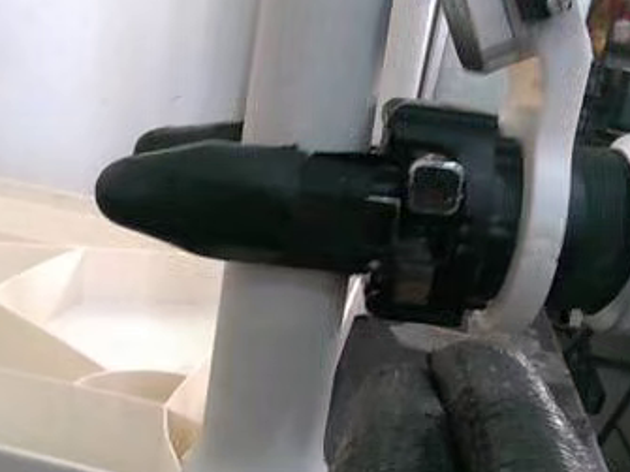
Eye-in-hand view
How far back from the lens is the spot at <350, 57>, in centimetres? 19.9
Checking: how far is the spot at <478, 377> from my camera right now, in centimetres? 7.7
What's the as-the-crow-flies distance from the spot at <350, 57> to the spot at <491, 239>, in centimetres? 5.8
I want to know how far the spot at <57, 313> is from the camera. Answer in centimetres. 40.2
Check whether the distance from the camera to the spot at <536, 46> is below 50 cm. yes
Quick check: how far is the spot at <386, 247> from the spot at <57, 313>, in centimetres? 25.6
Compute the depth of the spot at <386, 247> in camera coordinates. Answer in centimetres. 19.7
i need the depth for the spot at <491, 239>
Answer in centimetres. 19.5
